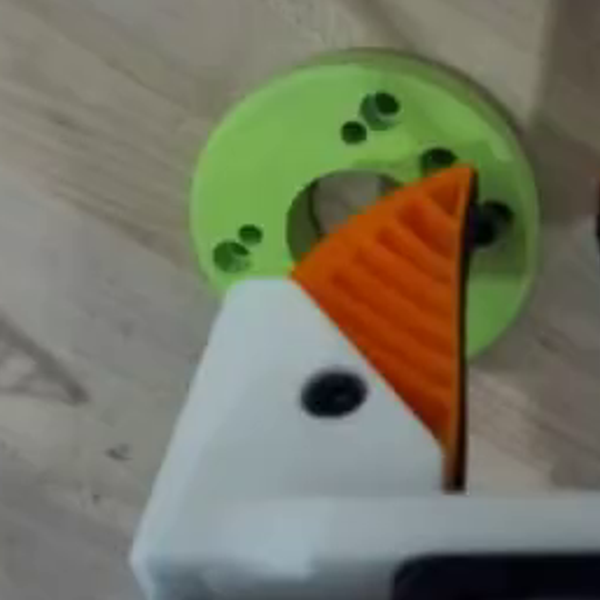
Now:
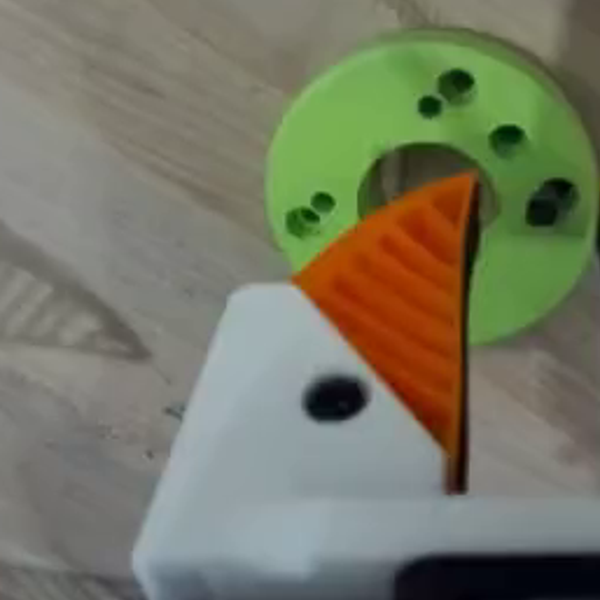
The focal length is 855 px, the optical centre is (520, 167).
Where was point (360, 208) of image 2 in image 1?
[290, 241]
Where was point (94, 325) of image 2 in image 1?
[28, 367]
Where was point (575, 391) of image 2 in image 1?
[529, 420]
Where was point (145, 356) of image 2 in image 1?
[83, 397]
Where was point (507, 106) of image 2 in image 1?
[437, 129]
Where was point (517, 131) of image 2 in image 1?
[447, 155]
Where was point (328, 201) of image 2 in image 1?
[255, 234]
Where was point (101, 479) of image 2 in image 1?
[46, 527]
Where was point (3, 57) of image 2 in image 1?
out of view
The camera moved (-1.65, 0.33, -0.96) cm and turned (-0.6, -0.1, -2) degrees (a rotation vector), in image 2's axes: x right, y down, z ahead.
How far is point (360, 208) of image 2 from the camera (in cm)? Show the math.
Match in image 1: (290, 241)
Lens distortion: small
With the camera's turn undone = (290, 241) rotated by (0.6, 0.1, 2) degrees = (290, 224)
Disparity in x = 290 - 360 = -70 px
Pixels from centre = 290 - 520 = -230 px
Depth = (focal length * move right - pixels from centre * move ahead) / disparity = (855 * (-1.65) - (-230) * (-0.96)) / (-70) = (-1410.75 - 220.8) / (-70) = -1631.55 / (-70) = 23.3 cm
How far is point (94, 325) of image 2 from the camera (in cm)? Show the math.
Match in image 1: (28, 367)
Lens distortion: small
With the camera's turn undone = (28, 367) rotated by (0.6, 0.1, 2) degrees = (25, 340)
Disparity in x = 25 - 94 = -69 px
Pixels from centre = 25 - 520 = -495 px
Depth = (focal length * move right - pixels from centre * move ahead) / disparity = (855 * (-1.65) - (-495) * (-0.96)) / (-69) = (-1410.75 - 475.2) / (-69) = -1885.95 / (-69) = 27.3 cm
